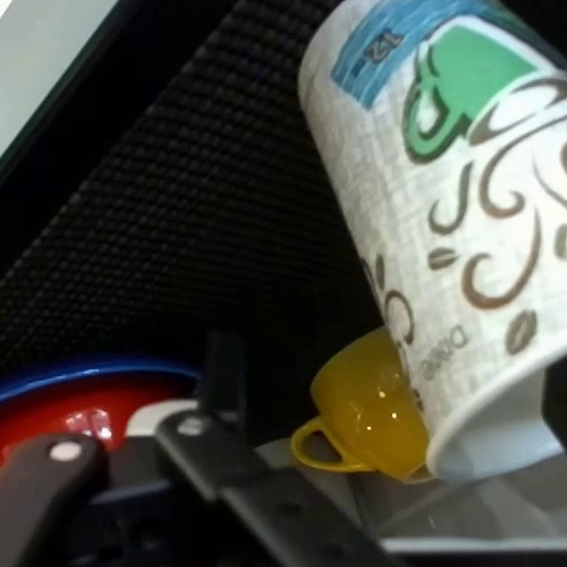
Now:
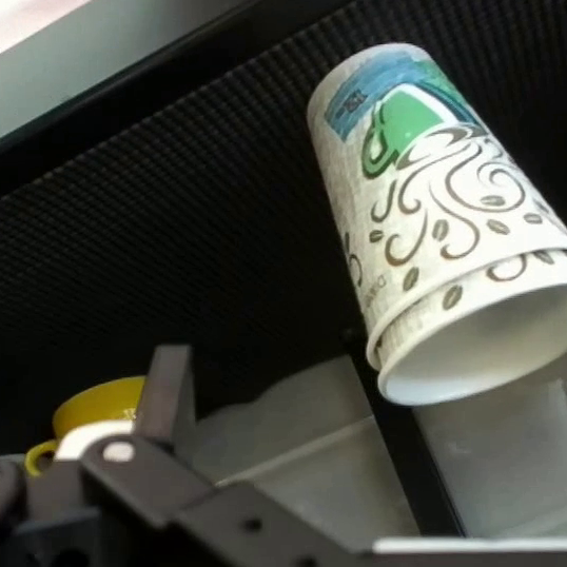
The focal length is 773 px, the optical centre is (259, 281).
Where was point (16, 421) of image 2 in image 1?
[279, 402]
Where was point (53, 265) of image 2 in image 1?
[254, 197]
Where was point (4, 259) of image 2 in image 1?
[186, 206]
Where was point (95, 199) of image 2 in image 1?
[285, 78]
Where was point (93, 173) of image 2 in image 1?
[270, 33]
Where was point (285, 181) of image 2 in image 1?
out of view
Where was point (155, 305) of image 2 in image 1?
hidden
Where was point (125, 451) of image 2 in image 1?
on the gripper
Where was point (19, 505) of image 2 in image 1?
on the gripper
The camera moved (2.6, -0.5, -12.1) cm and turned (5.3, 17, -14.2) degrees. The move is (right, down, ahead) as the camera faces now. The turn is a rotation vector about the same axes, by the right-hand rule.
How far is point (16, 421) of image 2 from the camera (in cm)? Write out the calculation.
Match in image 1: (279, 402)
Lens distortion: small
With the camera's turn undone = (279, 402) rotated by (-5.3, -17, 14.2) degrees = (2, 455)
Parallax in y = 455 - 421 = 34 px
Pixels from centre = 455 - 281 = 174 px
Depth = (focal length * move down - pixels from centre * move ahead) / parallax = (773 * (-0.5) - 174 * (-12.1)) / 34 = (-386.5 - (-2105.4)) / 34 = 1718.9 / 34 = 50.6 cm
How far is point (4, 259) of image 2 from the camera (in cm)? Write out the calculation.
Match in image 1: (186, 206)
Lens distortion: small
With the camera's turn undone = (186, 206) rotated by (-5.3, -17, 14.2) degrees = (-42, 228)
Parallax in x = -42 - 4 = -46 px
Pixels from centre = -42 - 259 = -301 px
Depth = (focal length * move right - pixels from centre * move ahead) / parallax = (773 * 2.6 - (-301) * (-12.1)) / (-46) = (2009.8 - 3642.1) / (-46) = -1632.3 / (-46) = 35.5 cm
